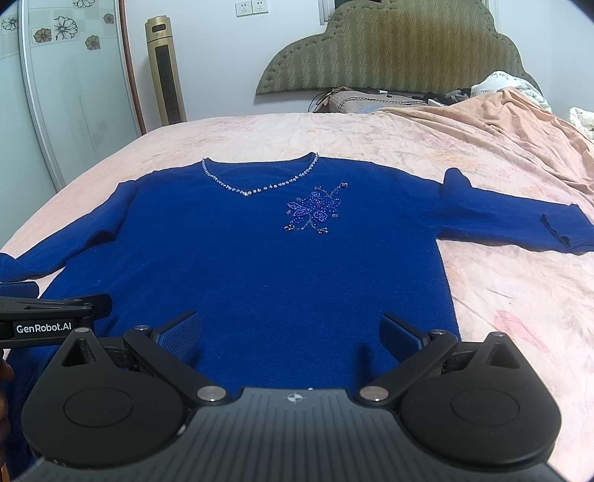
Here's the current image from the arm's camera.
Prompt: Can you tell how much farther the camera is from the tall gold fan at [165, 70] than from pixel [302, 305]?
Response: ~82.5 cm.

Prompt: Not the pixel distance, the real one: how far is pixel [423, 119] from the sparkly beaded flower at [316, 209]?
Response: ~51.5 cm.

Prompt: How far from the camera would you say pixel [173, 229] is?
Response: ~29.5 cm.

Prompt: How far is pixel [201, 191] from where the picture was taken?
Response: ~36.1 cm.

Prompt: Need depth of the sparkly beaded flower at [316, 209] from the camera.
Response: ~30.3 cm.

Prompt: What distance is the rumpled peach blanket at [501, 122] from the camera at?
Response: ~53.4 cm.

